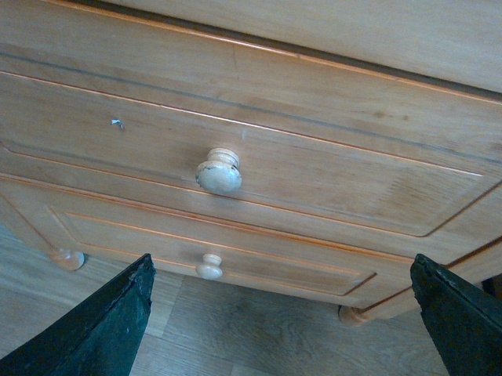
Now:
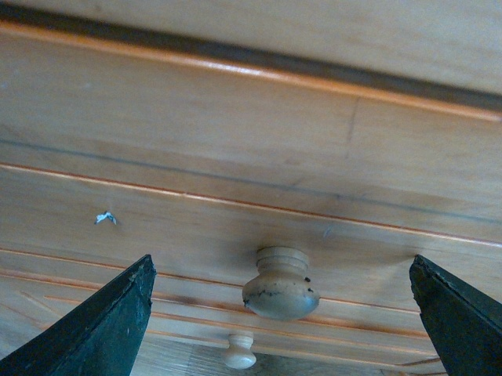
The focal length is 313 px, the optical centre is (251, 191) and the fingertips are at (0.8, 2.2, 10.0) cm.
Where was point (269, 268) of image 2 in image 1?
[212, 158]
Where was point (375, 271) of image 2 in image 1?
[281, 169]
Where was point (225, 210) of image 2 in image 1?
[185, 117]
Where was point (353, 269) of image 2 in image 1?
[266, 168]
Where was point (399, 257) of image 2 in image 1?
[291, 156]
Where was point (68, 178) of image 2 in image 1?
[98, 94]
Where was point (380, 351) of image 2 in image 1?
[319, 271]
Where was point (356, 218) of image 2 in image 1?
[257, 123]
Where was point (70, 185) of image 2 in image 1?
[98, 99]
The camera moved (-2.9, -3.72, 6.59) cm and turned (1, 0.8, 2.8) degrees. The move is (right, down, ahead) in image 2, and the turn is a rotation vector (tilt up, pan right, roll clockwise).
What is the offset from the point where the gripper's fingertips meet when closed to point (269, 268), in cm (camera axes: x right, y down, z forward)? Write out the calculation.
Same point in image 1: (212, 158)
Lens distortion: small
Corrected for the turn = (212, 158) rotated by (-1, -0.8, -2.8) degrees = (206, 166)
Disparity in y = 166 - 268 = -102 px
Pixels from centre = 166 - 191 = -25 px
Depth = (focal length * move down - pixels from centre * move ahead) / disparity = (313 * (-3.72) - (-25) * 6.59) / (-102) = (-1164.36 - (-164.75)) / (-102) = -999.61 / (-102) = 9.8 cm
Right of the camera = (x - centre x) * depth / focal length = (269 - 251) * 9.8 / 313 = 0.6 cm
Down from the camera = (y - centre y) * depth / focal length = (268 - 191) * 9.8 / 313 = 2.4 cm
From the fingertips = (right, down, depth) - fingertips = (0.6, 2.4, 9.8) - (0.8, 2.2, 10.0) = (-0.2, 0.2, -0.2) cm
Is that point where the fingertips would close? yes
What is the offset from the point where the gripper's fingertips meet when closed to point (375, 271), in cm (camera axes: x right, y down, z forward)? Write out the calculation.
Same point in image 1: (281, 169)
Lens distortion: small
Corrected for the turn = (281, 169) rotated by (-1, -0.8, -2.8) degrees = (276, 173)
Disparity in x = 276 - 375 = -99 px
Pixels from centre = 276 - 251 = 25 px
Depth = (focal length * move right - pixels from centre * move ahead) / disparity = (313 * (-2.9) - 25 * 6.59) / (-99) = (-907.7 - 164.75) / (-99) = -1072.45 / (-99) = 10.8 cm
Right of the camera = (x - centre x) * depth / focal length = (375 - 251) * 10.8 / 313 = 4.3 cm
Down from the camera = (y - centre y) * depth / focal length = (271 - 191) * 10.8 / 313 = 2.8 cm
From the fingertips = (right, down, depth) - fingertips = (4.3, 2.8, 10.8) - (0.8, 2.2, 10.0) = (3.5, 0.6, 0.8) cm
Is that point where the fingertips would close? maybe
